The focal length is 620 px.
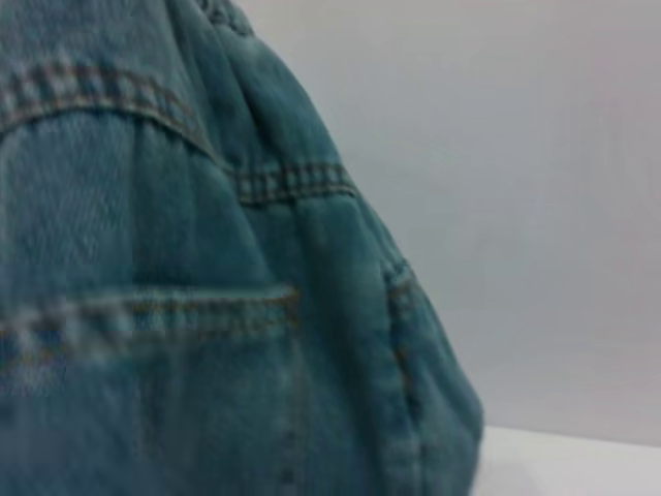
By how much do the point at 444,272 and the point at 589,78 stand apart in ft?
0.463

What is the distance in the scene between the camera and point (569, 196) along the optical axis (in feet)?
1.109

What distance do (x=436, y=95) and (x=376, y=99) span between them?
3.9 centimetres

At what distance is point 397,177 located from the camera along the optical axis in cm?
39.0

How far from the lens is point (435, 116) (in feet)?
1.192

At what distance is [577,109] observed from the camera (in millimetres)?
322

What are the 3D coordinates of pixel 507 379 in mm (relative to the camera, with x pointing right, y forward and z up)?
(107, 397, -82)

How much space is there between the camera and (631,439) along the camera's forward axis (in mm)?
367

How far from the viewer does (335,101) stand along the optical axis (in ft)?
1.296

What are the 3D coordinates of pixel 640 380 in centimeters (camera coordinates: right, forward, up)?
(16.9, 35.2, -7.3)

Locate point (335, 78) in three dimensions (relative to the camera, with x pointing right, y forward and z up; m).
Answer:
(-0.002, 0.389, 0.106)

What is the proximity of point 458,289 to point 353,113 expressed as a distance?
0.422 feet

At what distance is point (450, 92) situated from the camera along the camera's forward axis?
1.160 ft

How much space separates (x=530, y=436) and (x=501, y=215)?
0.143 metres

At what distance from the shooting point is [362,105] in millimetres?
386

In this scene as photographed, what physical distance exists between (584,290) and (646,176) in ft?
0.234

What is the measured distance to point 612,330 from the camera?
35.0cm

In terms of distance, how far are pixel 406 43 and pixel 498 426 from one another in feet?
0.811
